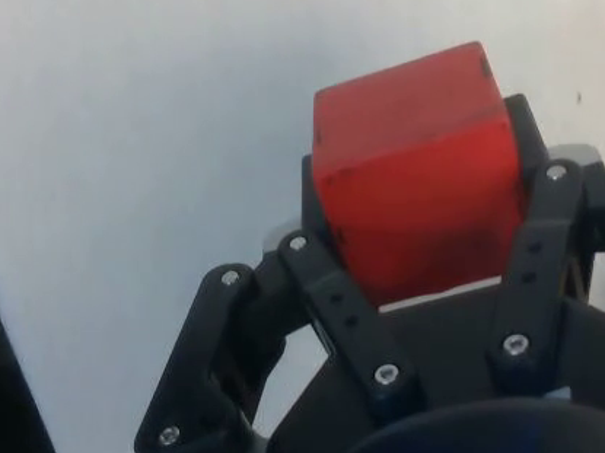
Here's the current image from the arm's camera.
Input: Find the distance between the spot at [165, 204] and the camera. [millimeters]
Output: roughly 421 mm
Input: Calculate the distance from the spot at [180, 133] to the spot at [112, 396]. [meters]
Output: roughly 0.174 m
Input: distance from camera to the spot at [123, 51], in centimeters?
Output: roughly 38.2 cm
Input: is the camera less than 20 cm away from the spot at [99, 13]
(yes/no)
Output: no
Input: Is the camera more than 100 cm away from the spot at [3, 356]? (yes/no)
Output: yes
